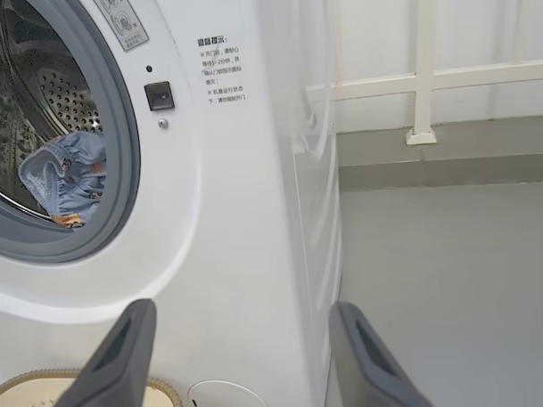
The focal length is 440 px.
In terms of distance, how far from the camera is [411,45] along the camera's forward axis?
3.493 ft

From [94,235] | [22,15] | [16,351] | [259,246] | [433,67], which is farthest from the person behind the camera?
[433,67]

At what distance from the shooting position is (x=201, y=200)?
0.378 m

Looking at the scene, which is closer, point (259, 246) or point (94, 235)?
point (259, 246)

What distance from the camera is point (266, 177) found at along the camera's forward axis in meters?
0.355

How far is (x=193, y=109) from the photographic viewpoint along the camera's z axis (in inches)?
13.94

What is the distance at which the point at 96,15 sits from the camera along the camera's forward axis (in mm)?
334

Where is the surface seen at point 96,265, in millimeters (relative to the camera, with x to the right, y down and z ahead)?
(-192, 69, 461)

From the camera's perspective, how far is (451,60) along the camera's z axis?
108.1 centimetres

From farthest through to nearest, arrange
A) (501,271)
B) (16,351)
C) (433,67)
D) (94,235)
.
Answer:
1. (433,67)
2. (501,271)
3. (16,351)
4. (94,235)

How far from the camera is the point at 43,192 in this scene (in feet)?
1.640

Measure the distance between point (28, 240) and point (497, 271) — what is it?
74.6 cm

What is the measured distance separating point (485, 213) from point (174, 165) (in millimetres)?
799

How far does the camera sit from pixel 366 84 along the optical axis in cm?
108.2

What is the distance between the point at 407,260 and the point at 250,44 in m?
0.643

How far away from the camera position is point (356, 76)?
3.645 feet

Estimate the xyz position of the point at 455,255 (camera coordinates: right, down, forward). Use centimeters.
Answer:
(34.3, 9.9, 84.7)

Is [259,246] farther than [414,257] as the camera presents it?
No

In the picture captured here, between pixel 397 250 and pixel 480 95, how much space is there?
522mm

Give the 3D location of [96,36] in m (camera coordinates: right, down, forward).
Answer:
(-0.137, -0.132, 0.342)

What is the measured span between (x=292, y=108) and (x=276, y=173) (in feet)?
0.221

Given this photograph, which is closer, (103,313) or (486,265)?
(103,313)

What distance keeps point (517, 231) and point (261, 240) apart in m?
0.703
